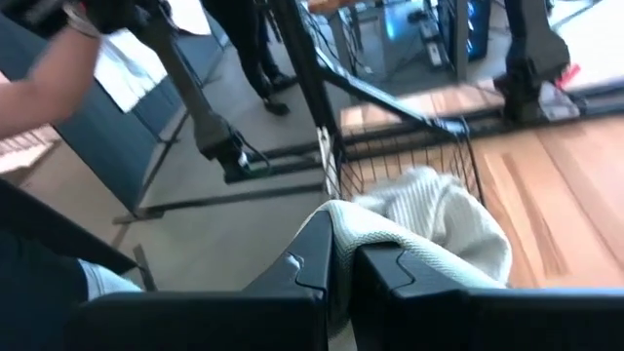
Q1. Which one's nearer, the light blue towel at column 337, row 219 or pixel column 409, row 253?
A1. Pixel column 409, row 253.

Q2. Which one's nearer, pixel column 41, row 324 or pixel column 177, row 225?
A2. Pixel column 41, row 324.

Q3. Which one's nearer, pixel column 286, row 173 or pixel column 526, row 22?
A3. Pixel column 526, row 22.

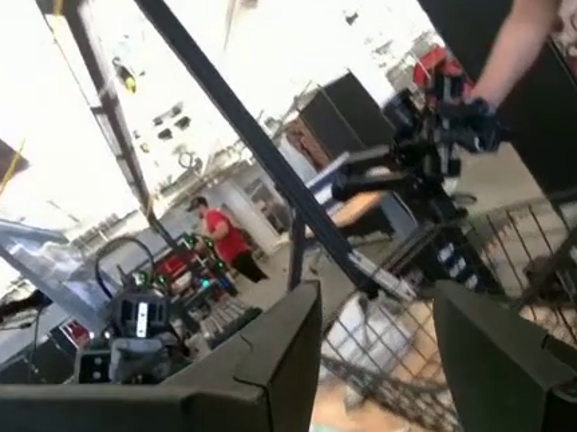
Q4. Which one's nearer, pixel column 421, row 242 or pixel column 340, row 63?
A4. Pixel column 421, row 242.

Q5. Which one's nearer, pixel column 396, row 408 or pixel column 316, row 309?
A5. Pixel column 316, row 309.

Q6. Which one's nearer, pixel column 101, row 70 or pixel column 91, row 15?
A6. Pixel column 91, row 15.

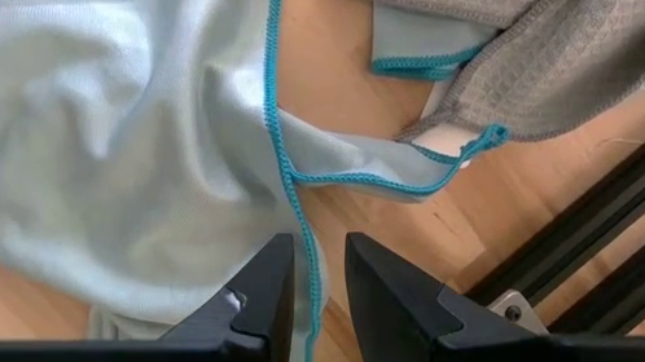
Q7. Which one's nearer, pixel column 413, row 151 or pixel column 124, row 158?
A7. Pixel column 124, row 158.

Q8. Which one's nearer, pixel column 520, row 131 or the blue towel at column 71, row 148?
A8. The blue towel at column 71, row 148.

Q9. Which one's nearer, pixel column 404, row 207 or pixel column 121, row 217?
A9. Pixel column 121, row 217.

